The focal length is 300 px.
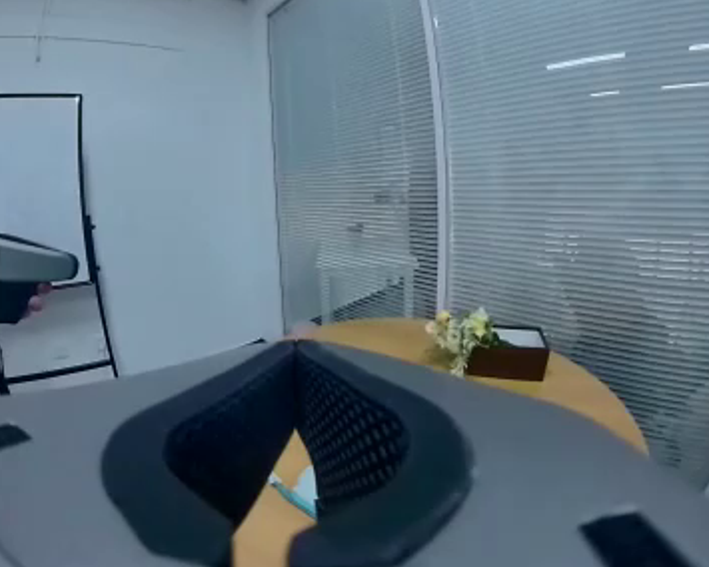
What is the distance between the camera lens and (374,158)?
1.226 metres

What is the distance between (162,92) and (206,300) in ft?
4.437

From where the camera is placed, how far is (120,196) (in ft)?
4.330

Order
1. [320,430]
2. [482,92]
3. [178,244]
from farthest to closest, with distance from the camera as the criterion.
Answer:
[178,244] > [482,92] > [320,430]

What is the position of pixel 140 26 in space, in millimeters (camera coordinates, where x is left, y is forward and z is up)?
(1241, 1058, 1449)

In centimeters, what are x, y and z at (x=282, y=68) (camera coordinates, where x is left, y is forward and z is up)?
(39.8, 143.0, 124.7)

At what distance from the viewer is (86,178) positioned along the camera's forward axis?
1162 mm

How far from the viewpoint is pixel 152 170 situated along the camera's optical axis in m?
1.402

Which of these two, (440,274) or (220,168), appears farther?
(220,168)

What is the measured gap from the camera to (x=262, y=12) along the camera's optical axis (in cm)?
136.8

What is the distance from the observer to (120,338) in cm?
152.4

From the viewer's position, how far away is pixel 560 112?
72.8cm

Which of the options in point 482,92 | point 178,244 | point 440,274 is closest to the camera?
point 482,92

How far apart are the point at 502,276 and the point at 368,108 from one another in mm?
861

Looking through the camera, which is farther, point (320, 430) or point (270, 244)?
point (270, 244)

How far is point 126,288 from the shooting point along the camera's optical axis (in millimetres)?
1480

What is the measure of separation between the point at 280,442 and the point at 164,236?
6.018 feet

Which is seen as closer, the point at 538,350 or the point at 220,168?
the point at 538,350

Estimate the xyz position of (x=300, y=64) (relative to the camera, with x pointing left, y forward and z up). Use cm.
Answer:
(26.6, 132.8, 117.5)

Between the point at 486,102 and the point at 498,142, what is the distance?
14.0 cm

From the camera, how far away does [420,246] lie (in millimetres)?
1207

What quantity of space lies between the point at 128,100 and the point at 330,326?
163.4cm

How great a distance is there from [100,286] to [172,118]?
1.087 metres
